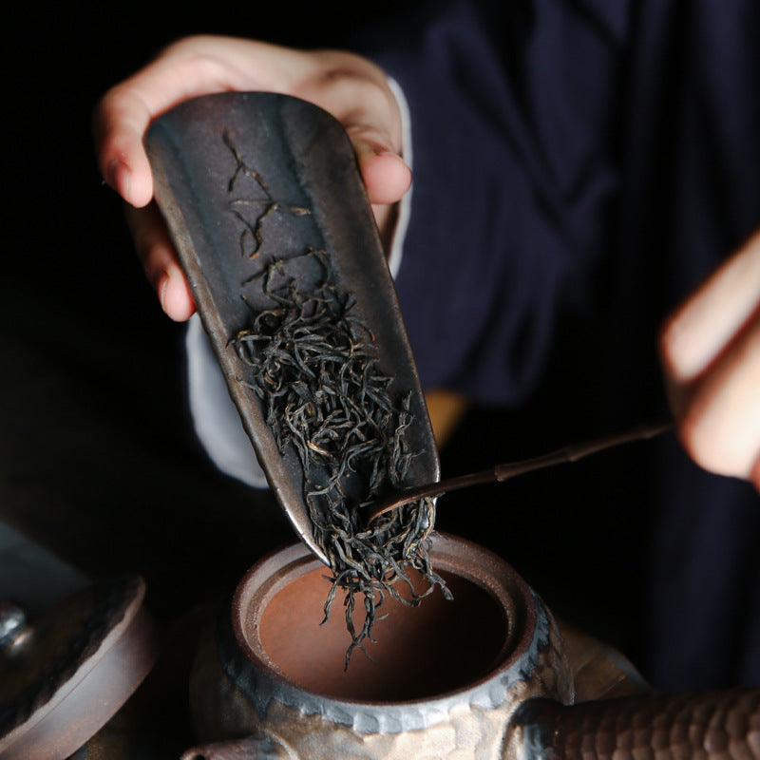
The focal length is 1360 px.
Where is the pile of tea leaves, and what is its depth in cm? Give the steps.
Position in the image: (341, 440)
Opposite edges: (284, 260), (370, 639)
Span in the image = √((370 − 284)² + (639 − 260)²) = 389 px
True span ≈ 11.7 cm
Depth = focal length × true span ÷ span in the image = 1360 × 11.7 ÷ 389 = 40.9 cm
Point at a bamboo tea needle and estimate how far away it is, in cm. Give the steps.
Position in the image: (519, 466)
Opposite edges: (370, 512), (673, 424)
Span in the image = √((673 − 370)² + (512 − 424)²) = 316 px
True span ≈ 7.4 cm
Depth = focal length × true span ÷ span in the image = 1360 × 7.4 ÷ 316 = 31.8 cm
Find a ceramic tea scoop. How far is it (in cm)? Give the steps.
Position in the image: (275, 253)
Opposite edges: (221, 93), (324, 560)
Span in the image = √((324 − 221)² + (560 − 93)²) = 478 px
True span ≈ 15.0 cm
Depth = focal length × true span ÷ span in the image = 1360 × 15.0 ÷ 478 = 42.7 cm
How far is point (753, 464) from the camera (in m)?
0.306
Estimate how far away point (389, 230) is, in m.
0.487
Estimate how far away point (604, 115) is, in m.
0.514
